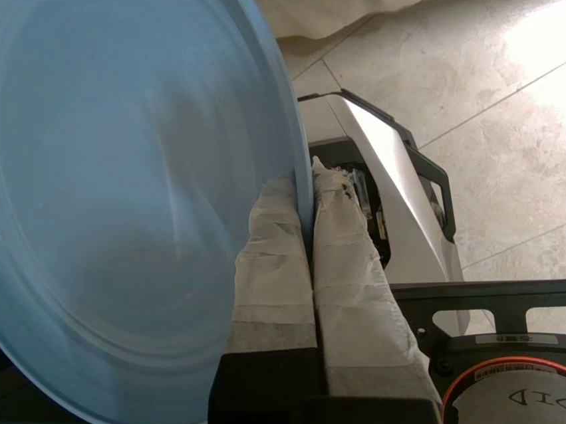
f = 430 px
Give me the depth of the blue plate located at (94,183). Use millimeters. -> 186 mm
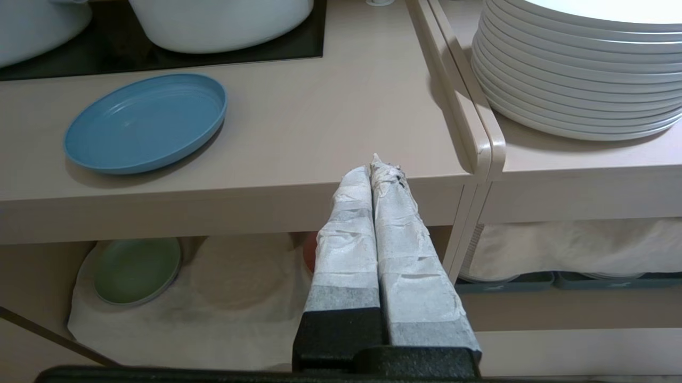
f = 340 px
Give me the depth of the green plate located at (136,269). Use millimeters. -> 796 mm
